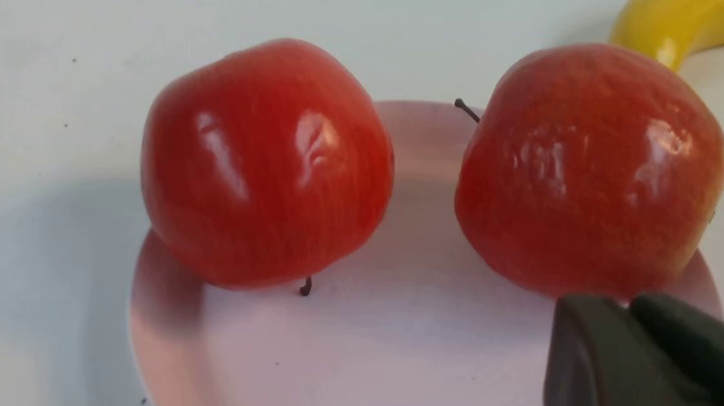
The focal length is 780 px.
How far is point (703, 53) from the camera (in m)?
0.361
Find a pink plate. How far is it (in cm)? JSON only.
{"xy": [395, 376], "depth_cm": 24.6}
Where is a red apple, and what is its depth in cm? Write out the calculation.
Position in the image: (592, 181)
Edges: (537, 290), (648, 59)
Span in pixels = √((648 - 537)² + (290 - 59)²) = 256 px
Actual span ≈ 6.9 cm
Depth = focal length × actual span / span in pixels = 780 × 6.9 / 256 = 21.0 cm
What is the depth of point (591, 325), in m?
0.099
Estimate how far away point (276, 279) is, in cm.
22.5
